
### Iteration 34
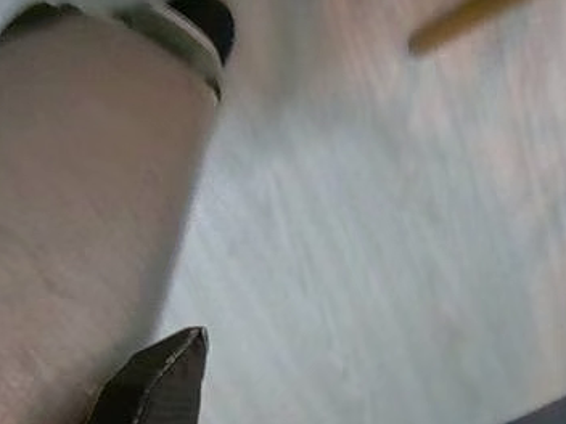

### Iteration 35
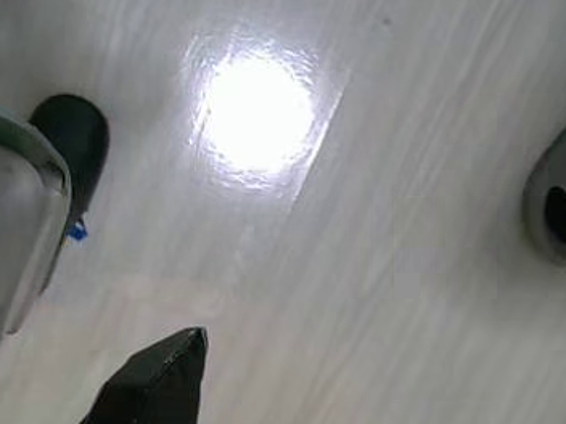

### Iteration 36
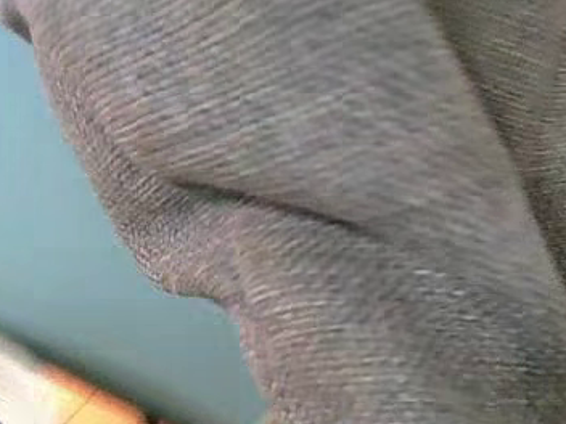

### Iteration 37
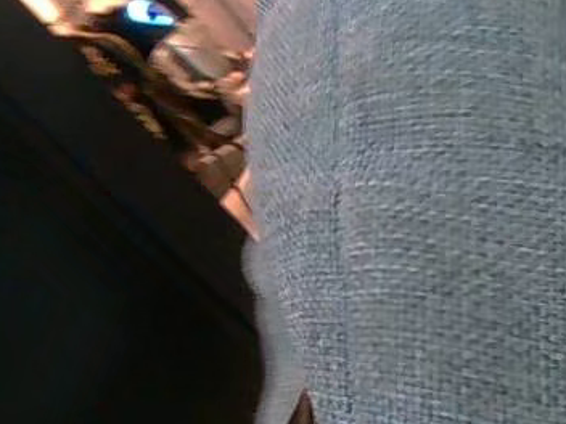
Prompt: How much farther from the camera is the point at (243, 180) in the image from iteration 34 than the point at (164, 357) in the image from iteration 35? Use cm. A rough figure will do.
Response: 51 centimeters

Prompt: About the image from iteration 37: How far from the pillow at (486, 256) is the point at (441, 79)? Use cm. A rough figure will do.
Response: approx. 2 centimeters

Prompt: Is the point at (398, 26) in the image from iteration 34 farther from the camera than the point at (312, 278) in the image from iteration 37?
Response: yes

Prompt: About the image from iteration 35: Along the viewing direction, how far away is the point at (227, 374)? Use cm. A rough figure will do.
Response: approx. 62 centimeters

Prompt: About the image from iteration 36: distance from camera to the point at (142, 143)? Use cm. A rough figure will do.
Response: approx. 7 centimeters

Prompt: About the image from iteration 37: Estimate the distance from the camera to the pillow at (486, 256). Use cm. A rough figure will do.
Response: approx. 6 centimeters

